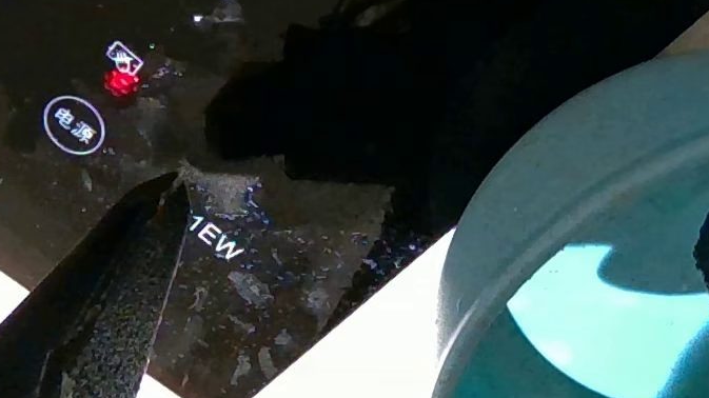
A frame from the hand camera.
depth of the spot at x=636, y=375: 16 cm
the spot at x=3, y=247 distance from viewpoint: 15 cm
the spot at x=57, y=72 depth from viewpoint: 13 cm
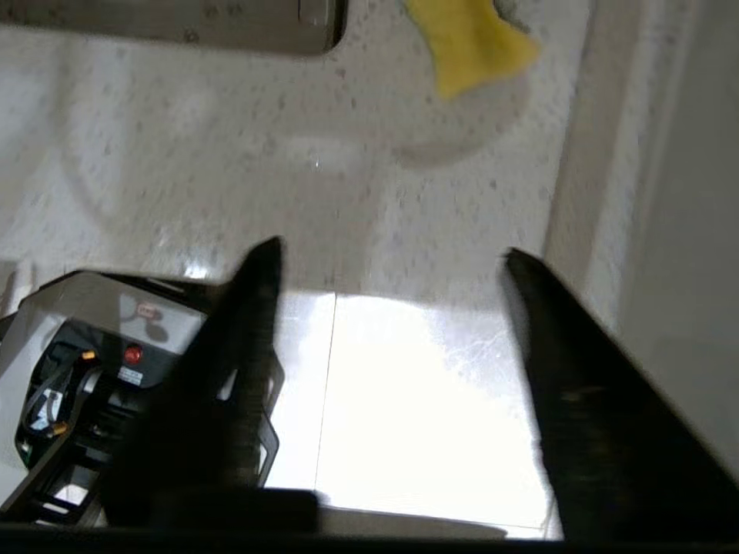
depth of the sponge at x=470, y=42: 21 cm
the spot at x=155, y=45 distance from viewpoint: 22 cm
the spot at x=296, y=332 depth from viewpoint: 116 cm
